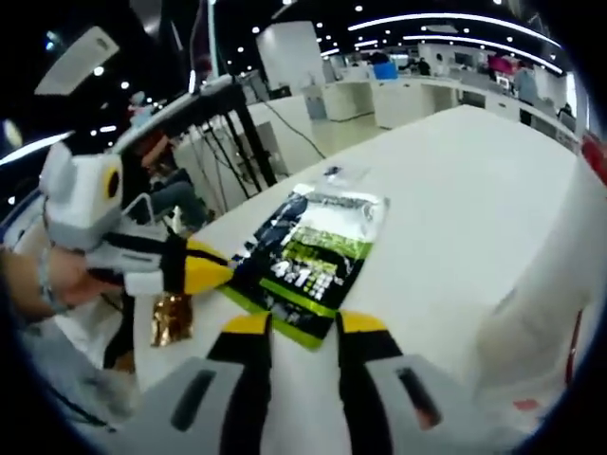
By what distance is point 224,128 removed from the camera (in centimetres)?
137.2

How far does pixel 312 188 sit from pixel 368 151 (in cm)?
13.2

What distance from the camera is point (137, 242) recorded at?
0.128 meters

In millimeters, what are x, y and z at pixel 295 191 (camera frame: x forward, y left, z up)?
(263, 12, 46)

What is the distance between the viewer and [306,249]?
180 mm

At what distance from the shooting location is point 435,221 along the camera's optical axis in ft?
0.535

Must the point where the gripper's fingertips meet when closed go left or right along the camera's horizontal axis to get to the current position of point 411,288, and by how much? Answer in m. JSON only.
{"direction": "right", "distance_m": 0.067}

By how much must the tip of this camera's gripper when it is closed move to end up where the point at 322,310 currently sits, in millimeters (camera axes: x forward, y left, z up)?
(6, -2, -6)

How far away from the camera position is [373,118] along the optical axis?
278.5cm

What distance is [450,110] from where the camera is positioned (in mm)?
450

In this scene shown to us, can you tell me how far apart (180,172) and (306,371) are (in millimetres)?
1621

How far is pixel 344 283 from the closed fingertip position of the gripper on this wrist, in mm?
28

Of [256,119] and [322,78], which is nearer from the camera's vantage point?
[256,119]

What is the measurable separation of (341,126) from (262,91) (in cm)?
221.3

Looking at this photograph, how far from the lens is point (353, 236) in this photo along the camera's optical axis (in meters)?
0.178

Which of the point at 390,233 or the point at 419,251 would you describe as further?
the point at 390,233

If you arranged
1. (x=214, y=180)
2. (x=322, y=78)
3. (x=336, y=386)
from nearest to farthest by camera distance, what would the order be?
(x=336, y=386), (x=214, y=180), (x=322, y=78)

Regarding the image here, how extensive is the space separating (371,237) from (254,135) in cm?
49.2

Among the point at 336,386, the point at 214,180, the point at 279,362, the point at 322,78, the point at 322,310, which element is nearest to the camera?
the point at 336,386

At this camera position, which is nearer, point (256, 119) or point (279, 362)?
point (279, 362)

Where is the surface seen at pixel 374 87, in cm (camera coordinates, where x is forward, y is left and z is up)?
(199.1, -90.1, 177.9)

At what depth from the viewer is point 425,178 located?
21.5 centimetres

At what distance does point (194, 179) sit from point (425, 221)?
5.457 feet

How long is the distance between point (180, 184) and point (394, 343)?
134.6 centimetres

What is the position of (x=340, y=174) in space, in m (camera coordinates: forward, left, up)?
(0.266, -0.051, 0.070)

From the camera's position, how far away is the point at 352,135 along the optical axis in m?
2.372

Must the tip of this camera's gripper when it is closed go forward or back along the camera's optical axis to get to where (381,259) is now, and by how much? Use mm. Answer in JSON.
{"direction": "forward", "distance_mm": 25}
